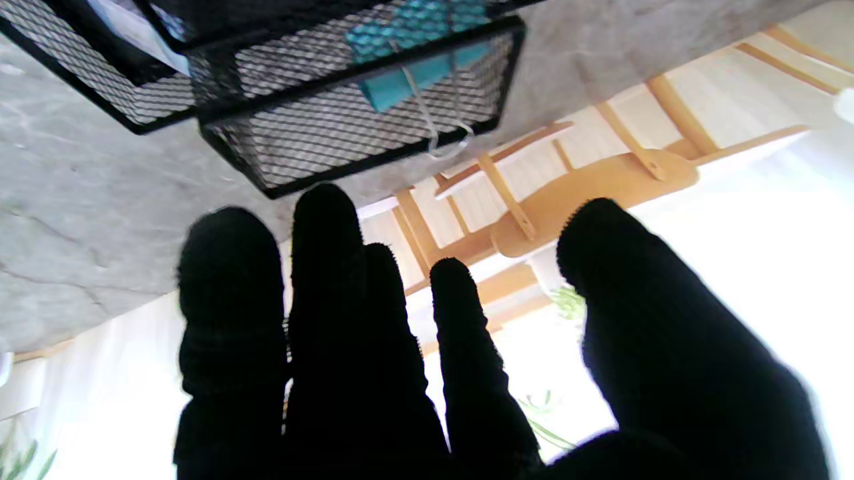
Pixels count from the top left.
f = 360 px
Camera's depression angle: 17°
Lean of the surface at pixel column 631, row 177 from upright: 15°
